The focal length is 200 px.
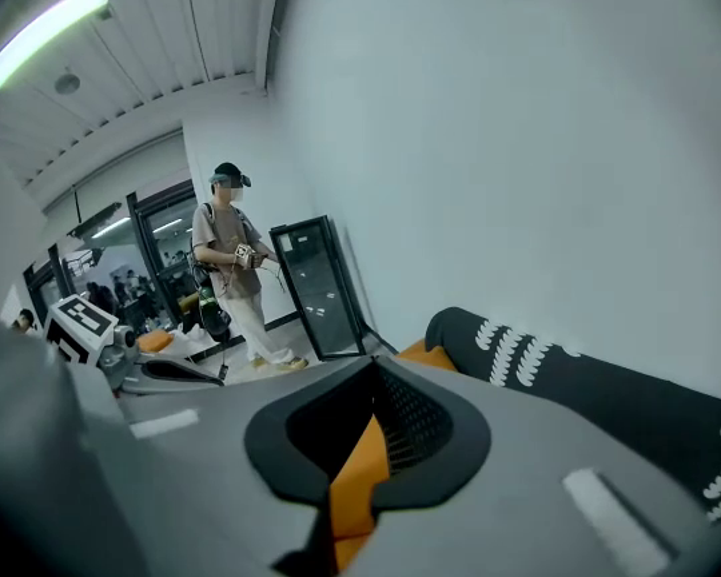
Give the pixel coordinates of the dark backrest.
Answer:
(594, 388)

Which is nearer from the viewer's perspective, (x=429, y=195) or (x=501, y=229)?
(x=501, y=229)

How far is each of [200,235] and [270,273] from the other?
3.264 ft

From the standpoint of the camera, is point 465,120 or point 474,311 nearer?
point 465,120

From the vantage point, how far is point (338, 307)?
1427 mm

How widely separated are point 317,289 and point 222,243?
0.72 meters

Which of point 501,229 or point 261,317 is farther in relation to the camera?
point 261,317

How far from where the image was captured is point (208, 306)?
1481mm

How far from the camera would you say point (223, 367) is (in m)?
1.87

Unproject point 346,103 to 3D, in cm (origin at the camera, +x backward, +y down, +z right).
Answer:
(-68.5, -81.6, -8.1)

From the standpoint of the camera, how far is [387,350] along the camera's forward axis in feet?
4.87

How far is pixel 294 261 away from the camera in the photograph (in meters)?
1.30

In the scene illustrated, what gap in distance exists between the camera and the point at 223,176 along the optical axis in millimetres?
1080

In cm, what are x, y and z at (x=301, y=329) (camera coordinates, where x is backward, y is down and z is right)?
(-211.8, 43.5, -62.9)

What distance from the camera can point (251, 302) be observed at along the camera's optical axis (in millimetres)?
1418

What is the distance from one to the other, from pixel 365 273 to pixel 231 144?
6.424 ft

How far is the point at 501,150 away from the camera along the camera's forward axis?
29.2cm

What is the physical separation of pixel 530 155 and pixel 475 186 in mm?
146
